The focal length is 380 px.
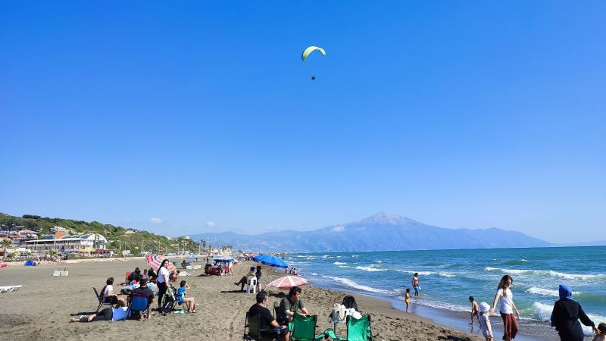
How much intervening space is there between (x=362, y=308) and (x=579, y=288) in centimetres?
2078

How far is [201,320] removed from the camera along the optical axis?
34.9 feet

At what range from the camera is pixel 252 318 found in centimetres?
691

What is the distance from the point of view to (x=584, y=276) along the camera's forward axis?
120ft

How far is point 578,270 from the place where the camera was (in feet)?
147

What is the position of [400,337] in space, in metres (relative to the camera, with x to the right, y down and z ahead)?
(2.59, 4.45, 10.03)

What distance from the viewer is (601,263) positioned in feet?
189

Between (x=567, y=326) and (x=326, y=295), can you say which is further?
(x=326, y=295)

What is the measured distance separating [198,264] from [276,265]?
33.3 m

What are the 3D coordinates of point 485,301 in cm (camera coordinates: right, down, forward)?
(984, 703, 2028)

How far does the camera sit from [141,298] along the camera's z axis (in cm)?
1017

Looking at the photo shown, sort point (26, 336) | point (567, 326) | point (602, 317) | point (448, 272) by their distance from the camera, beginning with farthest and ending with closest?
1. point (448, 272)
2. point (602, 317)
3. point (26, 336)
4. point (567, 326)

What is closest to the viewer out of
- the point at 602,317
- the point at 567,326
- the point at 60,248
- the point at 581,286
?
the point at 567,326

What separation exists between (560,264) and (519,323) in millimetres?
54534

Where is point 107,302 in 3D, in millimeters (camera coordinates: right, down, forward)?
(-5628, 3814, 10875)

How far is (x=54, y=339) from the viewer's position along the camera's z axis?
8.26 metres

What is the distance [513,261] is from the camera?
67.6m

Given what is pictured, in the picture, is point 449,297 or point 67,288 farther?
point 449,297

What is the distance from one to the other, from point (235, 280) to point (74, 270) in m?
21.2

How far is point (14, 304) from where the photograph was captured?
43.2 feet

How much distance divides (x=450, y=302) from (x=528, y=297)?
521 centimetres

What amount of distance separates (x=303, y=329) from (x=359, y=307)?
11.2m

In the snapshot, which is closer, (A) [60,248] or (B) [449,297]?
(B) [449,297]
